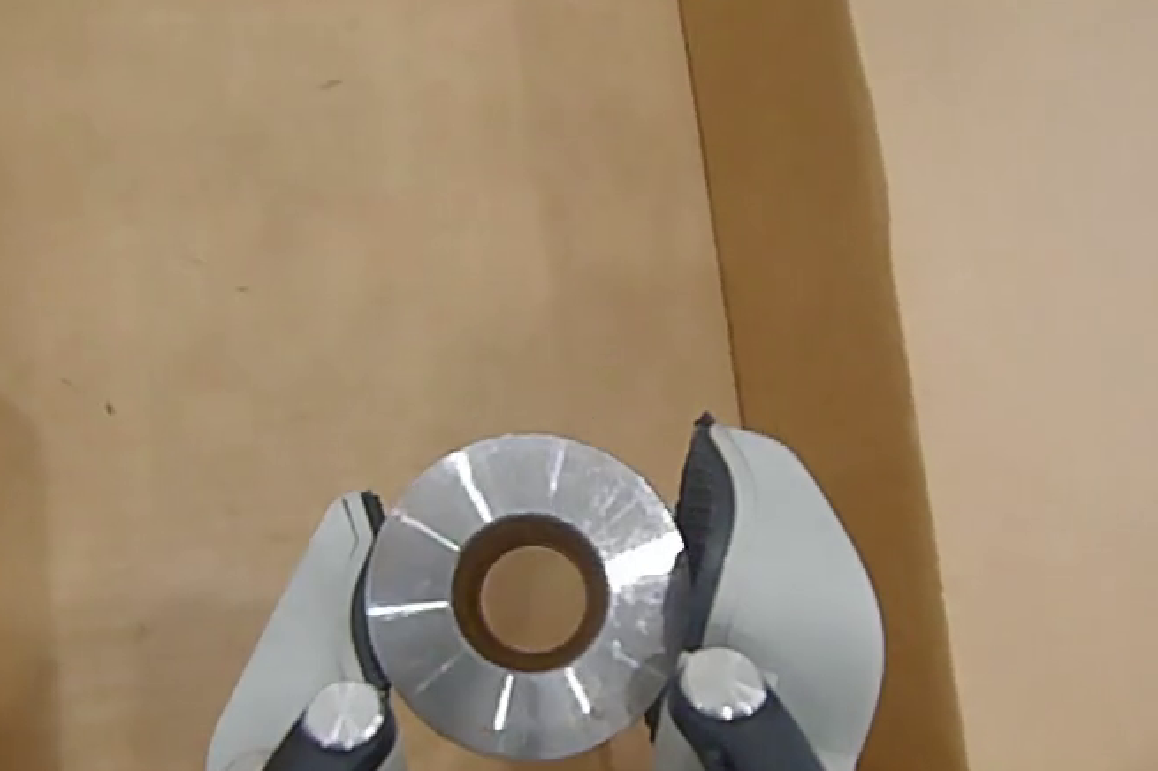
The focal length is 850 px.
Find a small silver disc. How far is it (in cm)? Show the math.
Position in the image: (501, 496)
Edge pixels: (503, 757), (538, 436)
Apparent size = √((538 - 503)² + (757 - 436)²) = 323 px
Real size ≈ 4.1 cm
Depth = focal length × real size / apparent size = 850 × 4.1 / 323 = 10.8 cm
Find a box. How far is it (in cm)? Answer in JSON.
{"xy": [211, 68], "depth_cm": 20.8}
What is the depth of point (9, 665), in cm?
18.8
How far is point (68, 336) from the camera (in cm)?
19.8
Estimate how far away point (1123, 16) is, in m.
0.227
